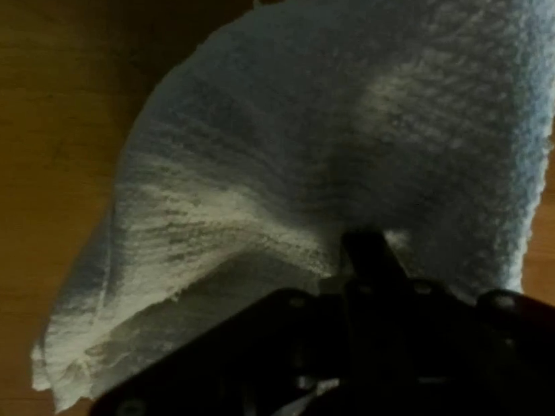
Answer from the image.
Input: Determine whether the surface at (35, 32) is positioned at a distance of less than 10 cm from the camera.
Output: nope
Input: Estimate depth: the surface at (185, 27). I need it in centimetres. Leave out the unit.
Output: 27.6
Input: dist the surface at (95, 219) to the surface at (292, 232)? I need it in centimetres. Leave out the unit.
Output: 16.9
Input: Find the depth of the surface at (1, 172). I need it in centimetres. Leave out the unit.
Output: 28.3
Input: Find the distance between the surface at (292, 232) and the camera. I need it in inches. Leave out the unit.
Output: 6.8
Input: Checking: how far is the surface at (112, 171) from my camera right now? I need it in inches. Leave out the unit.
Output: 11.4
